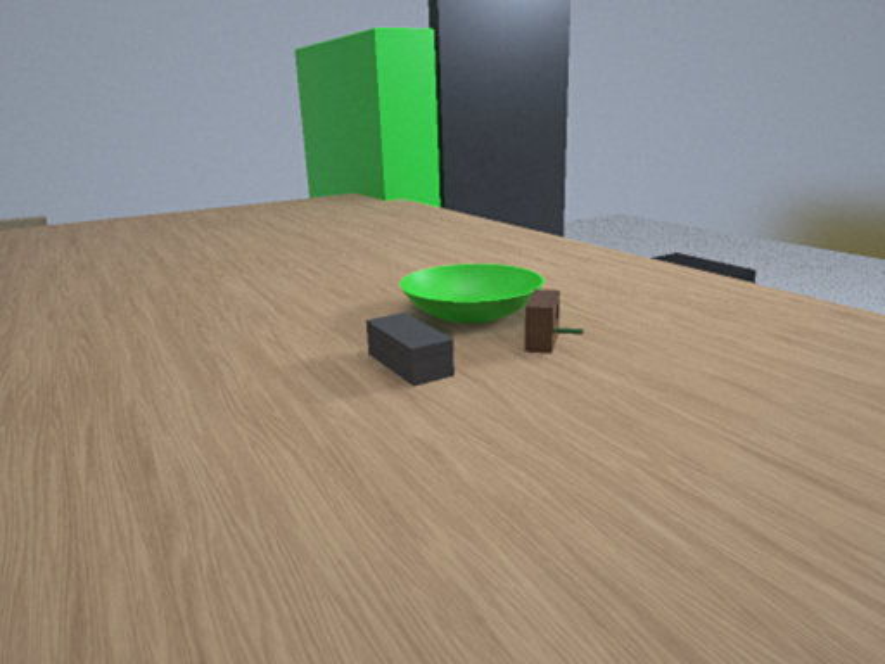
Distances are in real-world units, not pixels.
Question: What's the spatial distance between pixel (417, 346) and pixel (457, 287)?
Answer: 27.6 cm

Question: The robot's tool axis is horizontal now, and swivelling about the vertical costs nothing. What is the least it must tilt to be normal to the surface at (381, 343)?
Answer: 1°

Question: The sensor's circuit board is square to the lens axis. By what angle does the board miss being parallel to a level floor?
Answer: 71°

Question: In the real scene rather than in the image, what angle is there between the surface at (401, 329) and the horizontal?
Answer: 1°

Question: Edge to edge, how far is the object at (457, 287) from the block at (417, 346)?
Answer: 4.4 cm

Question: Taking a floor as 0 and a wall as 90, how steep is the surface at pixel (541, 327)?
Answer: 90°

